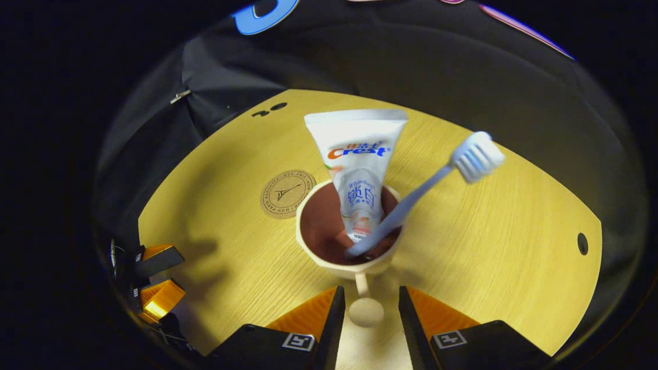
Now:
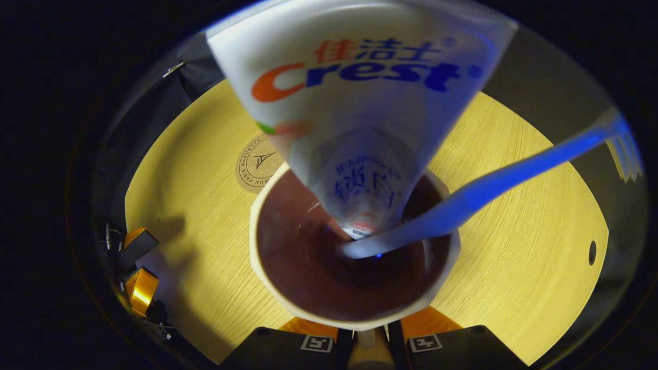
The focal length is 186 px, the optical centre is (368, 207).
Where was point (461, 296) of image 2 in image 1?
[444, 286]
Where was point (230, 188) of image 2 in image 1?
[255, 216]
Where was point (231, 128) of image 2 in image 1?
[250, 168]
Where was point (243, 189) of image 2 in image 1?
[267, 216]
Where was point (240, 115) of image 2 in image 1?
[257, 157]
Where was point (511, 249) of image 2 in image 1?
[484, 248]
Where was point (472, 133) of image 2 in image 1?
[442, 163]
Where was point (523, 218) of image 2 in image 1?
[492, 222]
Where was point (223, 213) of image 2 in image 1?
[250, 234]
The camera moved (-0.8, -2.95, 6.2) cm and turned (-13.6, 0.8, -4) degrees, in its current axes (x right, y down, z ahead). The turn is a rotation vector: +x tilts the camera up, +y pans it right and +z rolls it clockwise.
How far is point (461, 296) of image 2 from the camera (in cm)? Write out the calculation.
Same point in image 1: (444, 286)
Lens distortion: too large to triangulate
Depth by eye ≈ 13.7 cm
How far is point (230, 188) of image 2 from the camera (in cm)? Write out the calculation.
Same point in image 1: (255, 216)
Lens distortion: too large to triangulate
Depth by eye ≈ 17.5 cm
